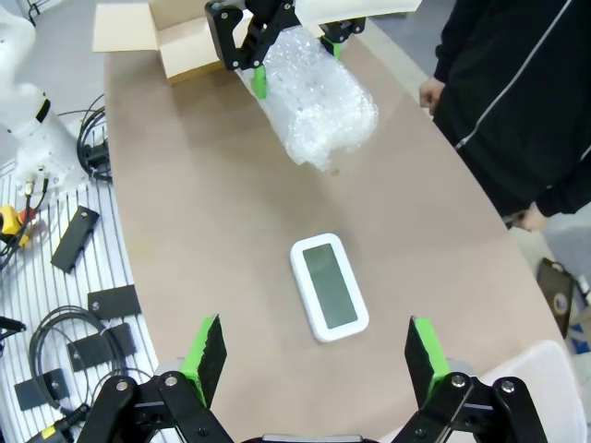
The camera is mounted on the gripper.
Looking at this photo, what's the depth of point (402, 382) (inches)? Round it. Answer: 16 inches
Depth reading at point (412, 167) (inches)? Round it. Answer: 22 inches
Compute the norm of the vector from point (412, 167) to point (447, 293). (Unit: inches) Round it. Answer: 9 inches
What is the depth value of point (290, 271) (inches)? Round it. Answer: 19 inches
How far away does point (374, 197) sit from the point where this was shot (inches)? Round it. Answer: 21 inches
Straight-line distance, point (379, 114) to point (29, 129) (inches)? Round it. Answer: 29 inches
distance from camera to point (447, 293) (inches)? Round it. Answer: 18 inches
